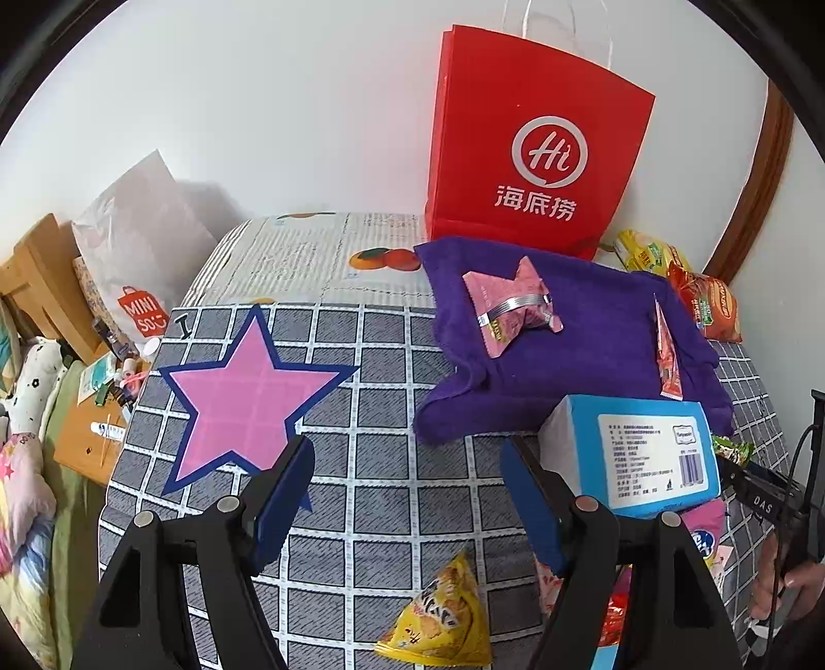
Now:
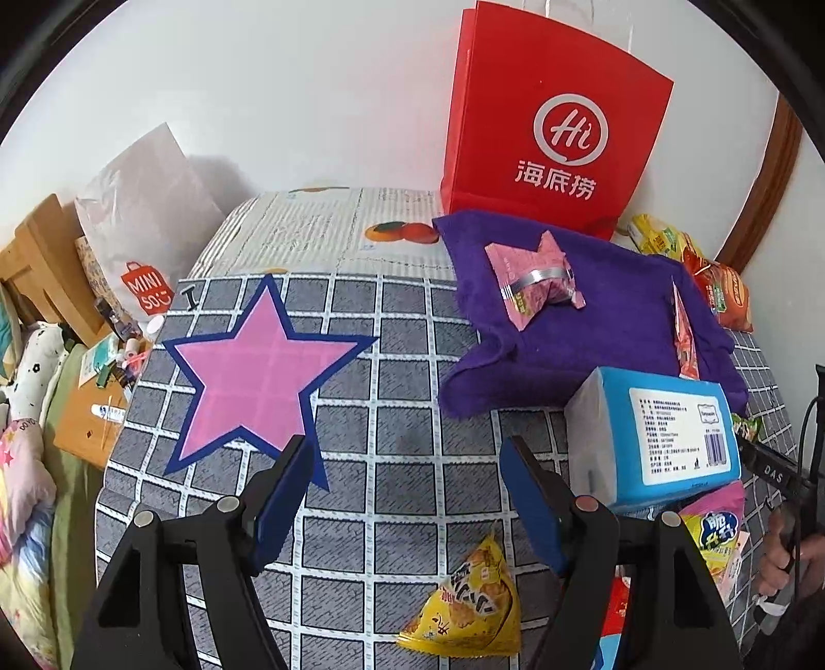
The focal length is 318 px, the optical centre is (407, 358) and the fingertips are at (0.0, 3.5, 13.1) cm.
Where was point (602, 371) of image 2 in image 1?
[571, 399]
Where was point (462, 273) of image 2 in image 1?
[441, 302]
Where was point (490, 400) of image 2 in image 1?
[463, 427]
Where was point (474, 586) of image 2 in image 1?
[439, 601]
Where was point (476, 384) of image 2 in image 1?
[449, 413]
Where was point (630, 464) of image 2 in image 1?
[596, 489]
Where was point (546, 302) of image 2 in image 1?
[522, 328]
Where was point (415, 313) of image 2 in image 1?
[395, 342]
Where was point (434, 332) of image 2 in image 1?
[412, 361]
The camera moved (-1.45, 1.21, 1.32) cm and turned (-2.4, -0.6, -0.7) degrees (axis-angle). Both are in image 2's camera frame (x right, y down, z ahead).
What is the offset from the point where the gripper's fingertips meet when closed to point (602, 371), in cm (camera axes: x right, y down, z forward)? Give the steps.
In image 1: (571, 399)
Lens distortion: too large to triangulate
Depth by eye: about 17.5 cm
Right of the camera: about 12.5 cm
Down from the camera: about 0.8 cm
From the fingertips = (right, down, depth) - fingertips = (12.5, 0.8, 17.5) - (0.0, 3.5, 13.1) = (12.5, -2.7, 4.4) cm
If I closed now, would that point be between the fingertips? no
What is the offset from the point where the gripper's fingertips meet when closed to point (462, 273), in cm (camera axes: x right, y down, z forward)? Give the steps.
In image 1: (441, 302)
Lens distortion: too large to triangulate
Depth by eye: about 27.4 cm
Right of the camera: about 5.0 cm
Down from the camera: about -7.6 cm
From the fingertips = (right, down, depth) - fingertips = (5.0, -7.6, 27.4) - (0.0, 3.5, 13.1) = (5.0, -11.1, 14.3) cm
If I closed now, would that point be between the fingertips? no
